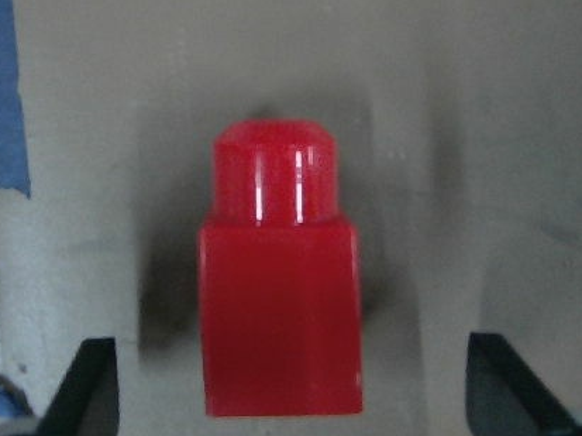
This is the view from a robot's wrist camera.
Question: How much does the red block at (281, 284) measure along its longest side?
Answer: 5.8 cm

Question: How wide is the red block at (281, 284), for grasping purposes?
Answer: 3.0 cm

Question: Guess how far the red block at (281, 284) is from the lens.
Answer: 12.7 cm

